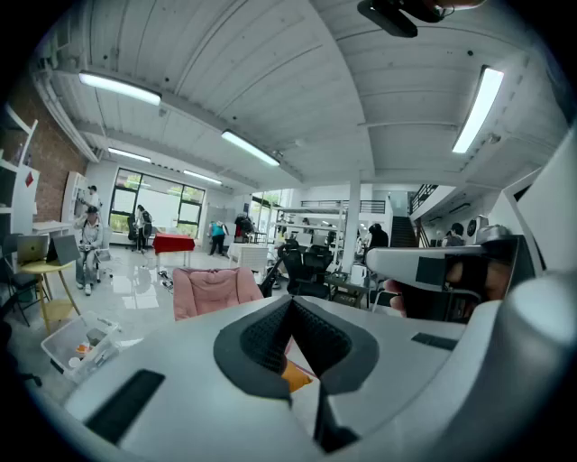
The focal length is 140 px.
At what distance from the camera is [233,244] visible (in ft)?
10.705

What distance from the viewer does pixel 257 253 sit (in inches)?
129.21

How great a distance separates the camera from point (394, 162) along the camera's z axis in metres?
2.143

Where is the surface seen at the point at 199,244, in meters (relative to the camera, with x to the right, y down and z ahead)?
(-3.486, 0.574, 4.698)

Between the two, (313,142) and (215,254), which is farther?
(215,254)

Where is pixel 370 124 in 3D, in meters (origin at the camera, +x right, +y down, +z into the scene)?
(0.980, -1.288, 1.277)

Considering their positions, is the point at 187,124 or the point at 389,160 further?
the point at 389,160

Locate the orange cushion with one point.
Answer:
[296, 374]

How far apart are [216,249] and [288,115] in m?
4.699

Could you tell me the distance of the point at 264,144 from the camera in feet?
7.953

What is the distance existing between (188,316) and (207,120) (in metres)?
2.412

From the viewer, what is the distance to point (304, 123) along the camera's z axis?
1.729 meters

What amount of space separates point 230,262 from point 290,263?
194.2cm

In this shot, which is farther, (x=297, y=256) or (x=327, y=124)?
(x=297, y=256)

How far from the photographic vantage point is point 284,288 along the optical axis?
2809 mm

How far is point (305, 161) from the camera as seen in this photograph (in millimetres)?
2888

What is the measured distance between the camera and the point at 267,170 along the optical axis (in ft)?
11.996

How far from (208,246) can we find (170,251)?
2.486 metres

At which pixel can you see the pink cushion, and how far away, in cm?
(212, 291), 87.2 cm
